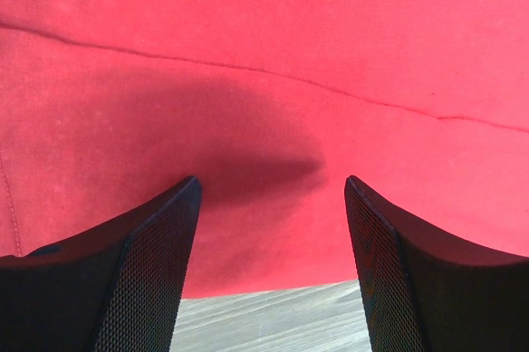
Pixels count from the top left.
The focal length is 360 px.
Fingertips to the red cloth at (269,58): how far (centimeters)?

5.1 centimeters

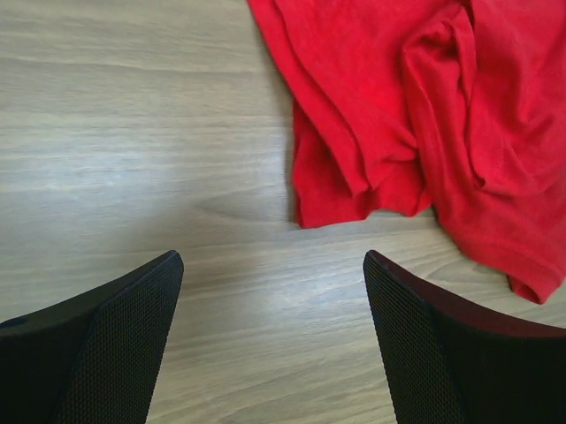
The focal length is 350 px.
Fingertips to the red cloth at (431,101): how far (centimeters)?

15.1 centimeters

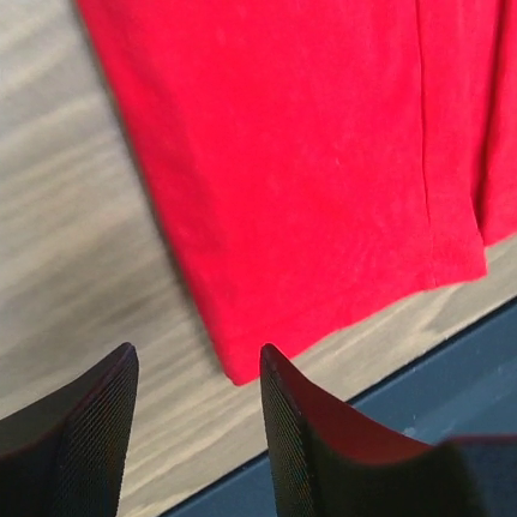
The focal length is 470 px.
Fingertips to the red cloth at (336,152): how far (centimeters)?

8.3 centimeters

